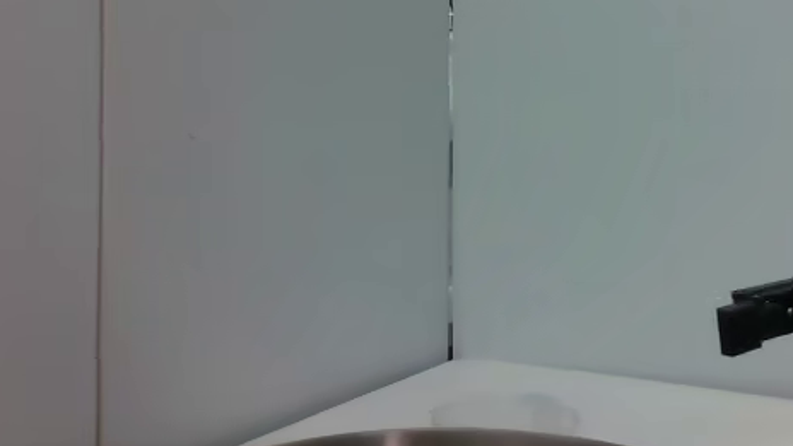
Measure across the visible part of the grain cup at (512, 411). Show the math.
Actual size ~ 10.4 cm
Endpoints: (435, 407), (578, 416)
Apparent size = sqrt((578 - 435)**2 + (416 - 407)**2) = 143 px
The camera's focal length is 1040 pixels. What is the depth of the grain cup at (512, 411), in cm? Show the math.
Depth = focal length * actual size / apparent size = 1040 * 10.4 / 143 = 75.6 cm
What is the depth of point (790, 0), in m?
0.80
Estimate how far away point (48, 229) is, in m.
0.57
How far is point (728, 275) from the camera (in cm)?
82.6
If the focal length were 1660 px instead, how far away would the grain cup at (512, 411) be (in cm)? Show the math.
Depth = focal length * actual size / apparent size = 1660 * 10.4 / 143 = 120.7 cm
